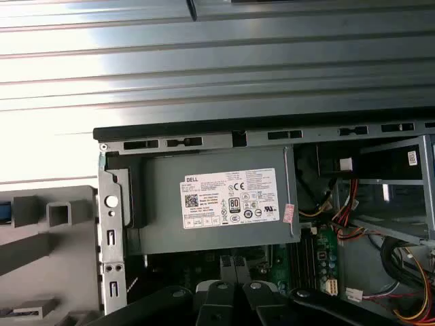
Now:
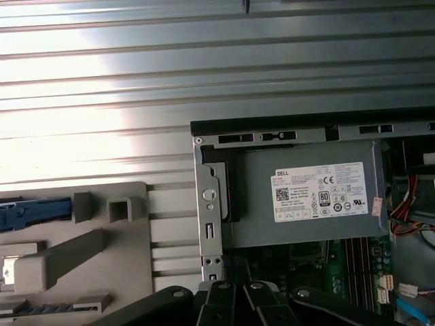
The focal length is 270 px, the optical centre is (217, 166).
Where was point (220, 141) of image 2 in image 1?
[125, 147]
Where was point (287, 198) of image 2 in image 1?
[196, 205]
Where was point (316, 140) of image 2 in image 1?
[223, 146]
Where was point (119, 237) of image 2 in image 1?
[66, 240]
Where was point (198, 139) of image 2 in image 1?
[103, 145]
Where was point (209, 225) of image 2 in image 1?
[111, 231]
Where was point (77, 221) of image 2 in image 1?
[17, 225]
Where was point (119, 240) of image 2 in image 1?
[66, 243]
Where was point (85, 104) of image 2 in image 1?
[33, 107]
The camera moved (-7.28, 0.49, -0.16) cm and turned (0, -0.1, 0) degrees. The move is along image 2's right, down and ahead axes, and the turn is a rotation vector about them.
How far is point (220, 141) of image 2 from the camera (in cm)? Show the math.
Match in image 1: (125, 147)
Lens distortion: small
With the camera's turn undone = (125, 147) rotated by (0, 0.1, 0) degrees = (126, 147)
Parallax in x = 126 - 220 = -94 px
Pixels from centre = 126 - 217 = -91 px
Depth = (focal length * move right - pixels from centre * move ahead) / parallax = (270 * (-7.28) - (-91) * (-0.16)) / (-94) = (-1965.6 - 14.56) / (-94) = -1980.16 / (-94) = 21.1 cm
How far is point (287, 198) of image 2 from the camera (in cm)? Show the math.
Match in image 1: (196, 205)
Lens distortion: small
With the camera's turn undone = (196, 205) rotated by (0, 0.1, 0) degrees = (196, 205)
Parallax in x = 196 - 287 = -91 px
Pixels from centre = 196 - 217 = -21 px
Depth = (focal length * move right - pixels from centre * move ahead) / parallax = (270 * (-7.28) - (-21) * (-0.16)) / (-91) = (-1965.6 - 3.36) / (-91) = -1968.96 / (-91) = 21.6 cm
